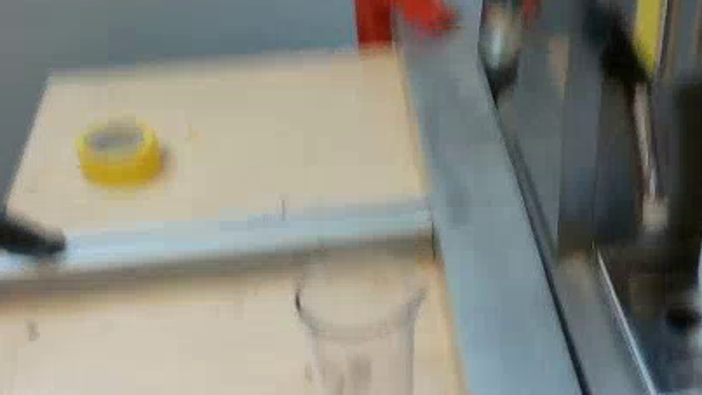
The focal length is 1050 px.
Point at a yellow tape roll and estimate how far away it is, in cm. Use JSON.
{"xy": [121, 153], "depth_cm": 71.9}
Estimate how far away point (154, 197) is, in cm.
71.4
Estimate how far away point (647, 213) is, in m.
0.527
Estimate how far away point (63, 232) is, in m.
0.692
